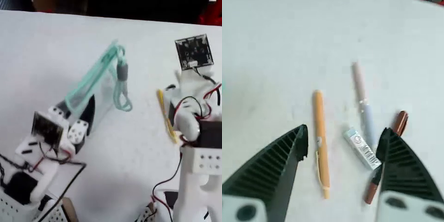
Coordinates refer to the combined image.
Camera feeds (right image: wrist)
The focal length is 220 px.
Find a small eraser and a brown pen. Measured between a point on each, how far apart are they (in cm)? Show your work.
Small eraser: at (361, 149), depth ~ 29.8 cm
Brown pen: at (400, 123), depth ~ 32.9 cm
Offset in the image plane ~ 7.1 cm
Depth offset = 32.9 - 29.8 = 3.1 cm
Straight-line distance = sqrt(offset in the image plane**2 + depth offset**2) = sqrt(7.1**2 + 3.1**2) = 7.7 cm
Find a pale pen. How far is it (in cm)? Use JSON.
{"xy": [362, 102], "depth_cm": 33.5}
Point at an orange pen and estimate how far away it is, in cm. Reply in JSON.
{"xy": [321, 139], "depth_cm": 30.1}
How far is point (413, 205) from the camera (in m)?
0.074
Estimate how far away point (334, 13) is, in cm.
38.4
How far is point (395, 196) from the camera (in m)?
0.077
